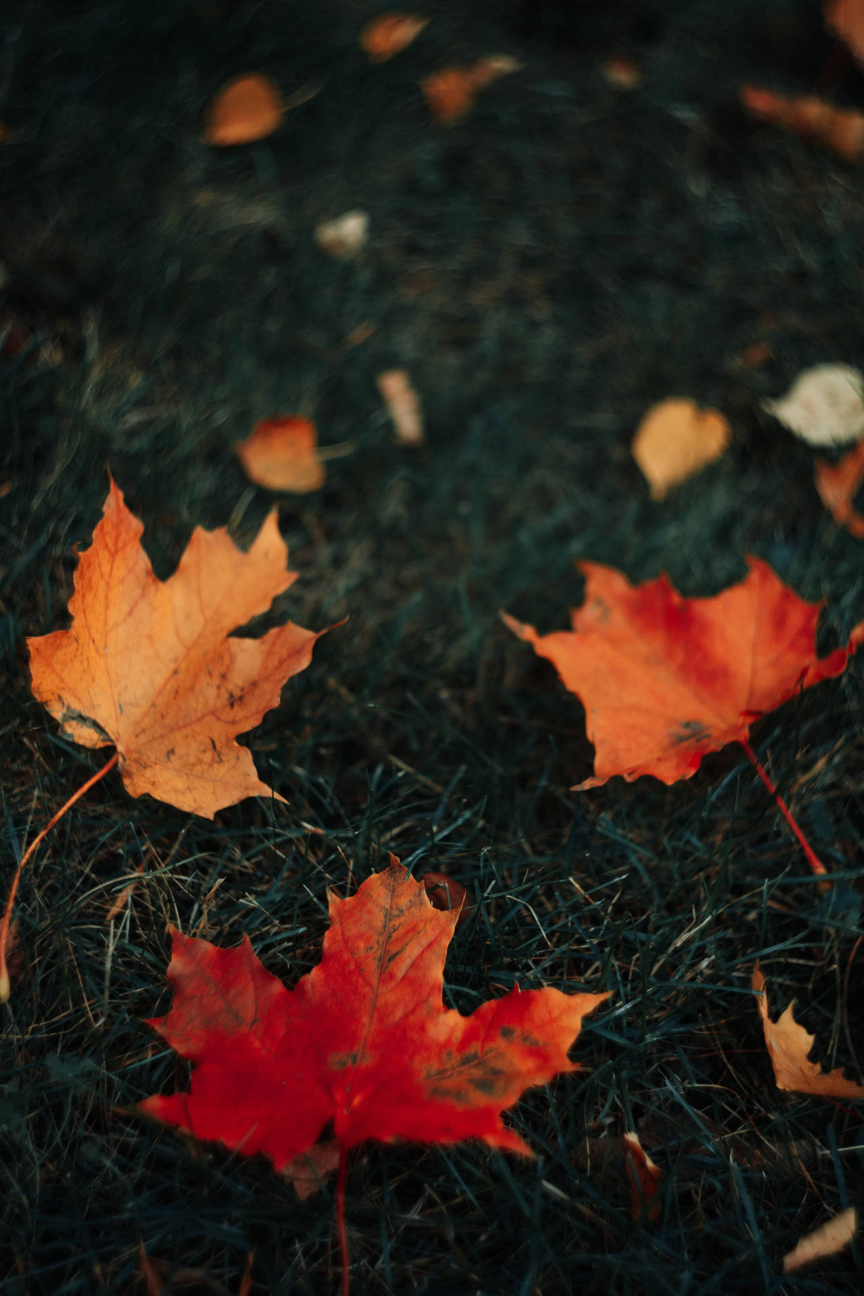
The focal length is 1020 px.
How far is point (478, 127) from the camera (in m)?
0.44
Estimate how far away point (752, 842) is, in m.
0.29
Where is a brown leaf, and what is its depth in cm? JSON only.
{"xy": [678, 442], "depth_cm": 37.9}
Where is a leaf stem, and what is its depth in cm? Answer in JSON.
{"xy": [786, 814], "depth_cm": 26.4}
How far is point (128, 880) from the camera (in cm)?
26.4
